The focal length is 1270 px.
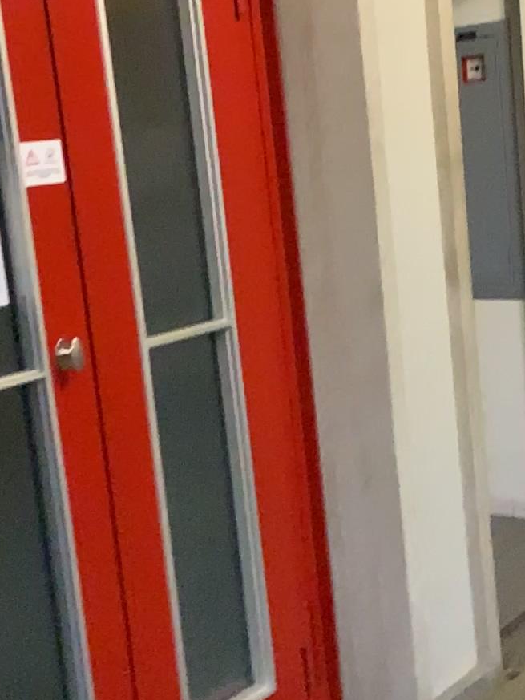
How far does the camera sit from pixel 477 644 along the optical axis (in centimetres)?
329

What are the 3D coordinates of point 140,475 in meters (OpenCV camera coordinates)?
(-0.24, 0.25, 2.55)

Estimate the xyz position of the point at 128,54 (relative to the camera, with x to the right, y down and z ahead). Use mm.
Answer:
(-290, -640, 2764)

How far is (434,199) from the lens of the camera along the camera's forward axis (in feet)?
10.1

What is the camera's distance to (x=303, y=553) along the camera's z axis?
3012 mm

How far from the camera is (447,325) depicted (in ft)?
10.2

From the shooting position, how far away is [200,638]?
2.94 m

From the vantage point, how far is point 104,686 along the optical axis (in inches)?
101

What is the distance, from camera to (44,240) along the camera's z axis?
95.8 inches

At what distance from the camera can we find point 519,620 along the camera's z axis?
3.73 meters

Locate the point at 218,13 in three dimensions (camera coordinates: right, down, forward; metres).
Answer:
(-0.10, -0.74, 2.78)

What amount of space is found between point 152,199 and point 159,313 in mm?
284

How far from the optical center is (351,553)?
9.88ft
